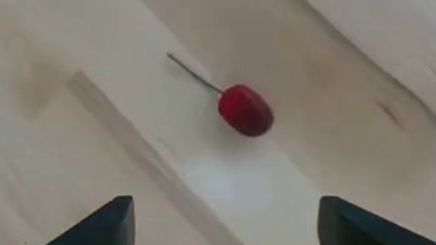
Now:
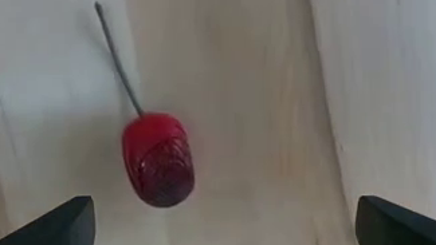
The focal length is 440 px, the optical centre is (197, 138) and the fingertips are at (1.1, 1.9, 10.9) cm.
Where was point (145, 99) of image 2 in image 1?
[218, 82]
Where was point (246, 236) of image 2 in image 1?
[330, 125]
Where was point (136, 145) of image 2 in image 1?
[227, 109]
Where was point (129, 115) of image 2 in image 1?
[217, 97]
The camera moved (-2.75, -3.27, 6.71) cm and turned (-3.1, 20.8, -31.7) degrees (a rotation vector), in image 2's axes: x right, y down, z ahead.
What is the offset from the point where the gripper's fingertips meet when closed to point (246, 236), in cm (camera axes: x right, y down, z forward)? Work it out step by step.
In image 1: (330, 125)
Lens distortion: small
With the camera's turn undone = (330, 125) rotated by (3.1, -20.8, 31.7) degrees = (168, 130)
Parallax in y = 130 − 236 = -106 px
Pixels from centre = 130 − 138 = -8 px
Depth = (focal length × move down − pixels from centre × move ahead) ÷ parallax = (440 × (-3.27) − (-8) × 6.71) ÷ (-106) = (-1438.8 − (-53.68)) ÷ (-106) = -1385.12 ÷ (-106) = 13.1 cm
Right of the camera = (x − centre x) × depth ÷ focal length = (246 − 197) × 13.1 ÷ 440 = 1.5 cm
Down from the camera = (y − centre y) × depth ÷ focal length = (236 − 138) × 13.1 ÷ 440 = 2.9 cm
From the fingertips = (right, down, depth) − fingertips = (1.5, 2.9, 13.1) − (1.1, 1.9, 10.9) = (0.4, 1.0, 2.2) cm
Would the fingertips close on that exact spot? no
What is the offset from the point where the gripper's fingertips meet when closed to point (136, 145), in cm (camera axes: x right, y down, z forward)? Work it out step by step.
In image 1: (227, 109)
Lens distortion: small
With the camera's turn undone = (227, 109) rotated by (3.1, -20.8, 31.7) degrees = (90, 61)
Parallax in y = 61 − 145 = -84 px
Pixels from centre = 61 − 138 = -77 px
Depth = (focal length × move down − pixels from centre × move ahead) ÷ parallax = (440 × (-3.27) − (-77) × 6.71) ÷ (-84) = (-1438.8 − (-516.67)) ÷ (-84) = -922.13 ÷ (-84) = 11.0 cm
Right of the camera = (x − centre x) × depth ÷ focal length = (136 − 197) × 11.0 ÷ 440 = -1.5 cm
Down from the camera = (y − centre y) × depth ÷ focal length = (145 − 138) × 11.0 ÷ 440 = 0.2 cm
From the fingertips = (right, down, depth) − fingertips = (-1.5, 0.2, 11.0) − (1.1, 1.9, 10.9) = (-2.6, -1.7, 0.1) cm
Would the fingertips close on that exact spot? maybe
